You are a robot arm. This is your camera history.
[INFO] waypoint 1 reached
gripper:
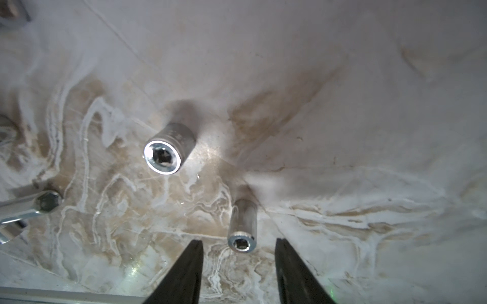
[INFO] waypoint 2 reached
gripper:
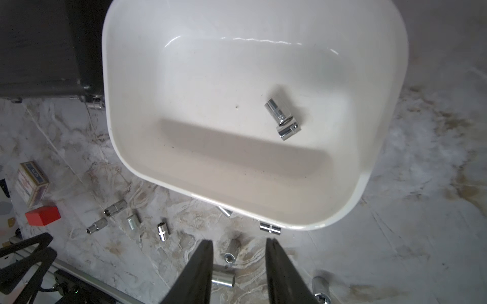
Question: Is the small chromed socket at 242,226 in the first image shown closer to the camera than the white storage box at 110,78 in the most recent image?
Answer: Yes

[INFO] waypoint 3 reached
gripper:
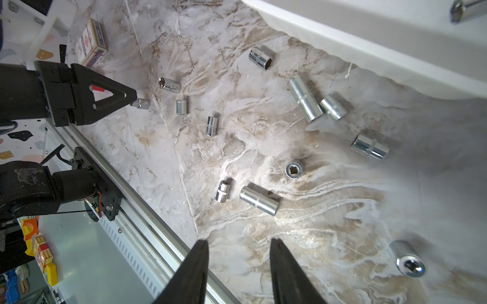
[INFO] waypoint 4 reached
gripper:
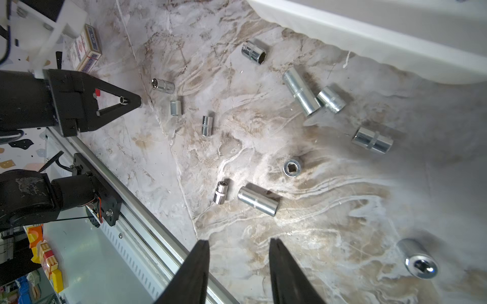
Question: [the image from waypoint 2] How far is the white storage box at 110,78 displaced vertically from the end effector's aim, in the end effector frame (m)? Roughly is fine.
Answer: 0.07 metres up

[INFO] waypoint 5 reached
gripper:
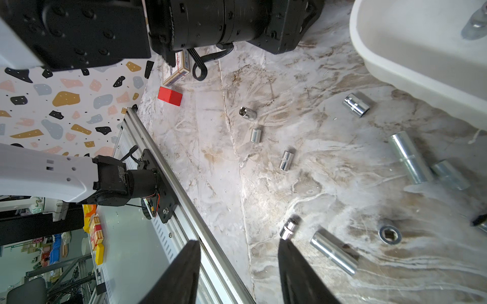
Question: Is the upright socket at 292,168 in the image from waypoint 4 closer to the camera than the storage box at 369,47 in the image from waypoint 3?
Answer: No

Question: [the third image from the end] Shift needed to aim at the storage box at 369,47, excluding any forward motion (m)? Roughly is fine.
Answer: 0.08 metres to the right, 0.09 metres up

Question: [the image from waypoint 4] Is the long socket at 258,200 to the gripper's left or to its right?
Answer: Right

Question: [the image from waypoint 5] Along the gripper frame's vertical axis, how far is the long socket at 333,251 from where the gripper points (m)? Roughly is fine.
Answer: 0.09 metres down

